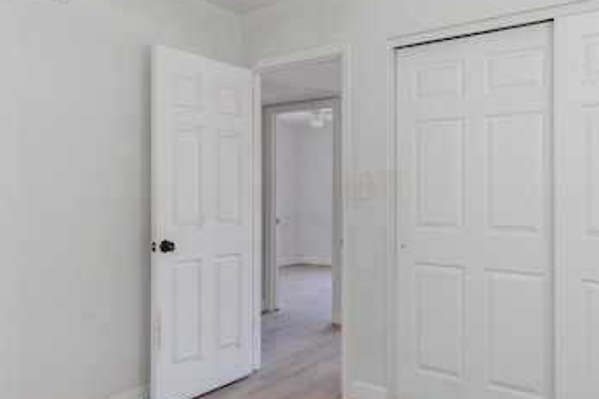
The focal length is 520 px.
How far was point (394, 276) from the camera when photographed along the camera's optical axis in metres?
3.00

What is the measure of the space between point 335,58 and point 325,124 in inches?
236

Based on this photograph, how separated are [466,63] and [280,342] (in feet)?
9.16

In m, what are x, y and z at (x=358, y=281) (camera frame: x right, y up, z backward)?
(0.35, -0.48, -3.08)

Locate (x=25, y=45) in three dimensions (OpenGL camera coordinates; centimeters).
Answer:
(-134, 76, -261)

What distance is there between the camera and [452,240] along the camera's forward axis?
9.20 feet

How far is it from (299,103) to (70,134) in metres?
3.25

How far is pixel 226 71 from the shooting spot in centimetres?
339

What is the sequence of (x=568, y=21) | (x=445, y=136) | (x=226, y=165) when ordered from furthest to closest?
1. (x=226, y=165)
2. (x=445, y=136)
3. (x=568, y=21)

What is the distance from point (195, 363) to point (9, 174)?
4.89ft

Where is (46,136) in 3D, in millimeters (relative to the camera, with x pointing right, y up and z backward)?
(-1271, 324, -2701)

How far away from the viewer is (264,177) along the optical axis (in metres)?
5.74

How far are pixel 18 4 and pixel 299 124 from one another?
23.2 ft

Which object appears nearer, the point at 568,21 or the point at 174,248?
the point at 568,21

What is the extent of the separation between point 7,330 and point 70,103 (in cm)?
116

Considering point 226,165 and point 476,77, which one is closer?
point 476,77

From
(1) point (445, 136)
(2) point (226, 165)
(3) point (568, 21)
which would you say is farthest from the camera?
(2) point (226, 165)

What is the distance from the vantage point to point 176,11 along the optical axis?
3.30 m

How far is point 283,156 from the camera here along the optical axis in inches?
366

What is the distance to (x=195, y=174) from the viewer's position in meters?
3.21

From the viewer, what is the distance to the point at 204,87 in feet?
10.7

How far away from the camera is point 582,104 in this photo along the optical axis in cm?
231
